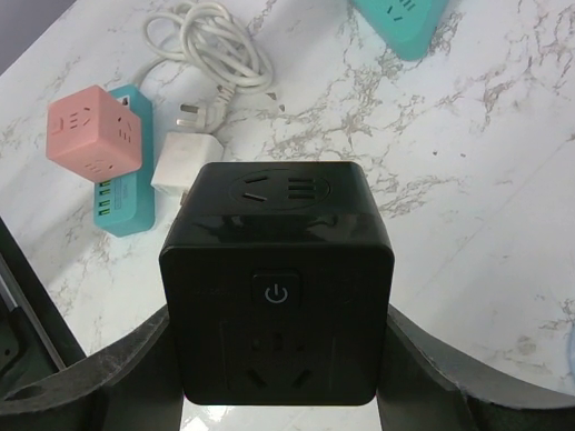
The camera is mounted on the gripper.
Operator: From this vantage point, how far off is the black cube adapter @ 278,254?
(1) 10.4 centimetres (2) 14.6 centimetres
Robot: (1) 10.4 centimetres
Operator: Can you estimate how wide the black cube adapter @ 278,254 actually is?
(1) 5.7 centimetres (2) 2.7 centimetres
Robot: (1) 5.7 centimetres
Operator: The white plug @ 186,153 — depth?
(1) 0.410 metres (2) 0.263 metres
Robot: (1) 0.410 metres
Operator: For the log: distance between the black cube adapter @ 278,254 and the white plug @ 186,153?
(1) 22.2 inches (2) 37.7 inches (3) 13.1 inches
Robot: (3) 13.1 inches
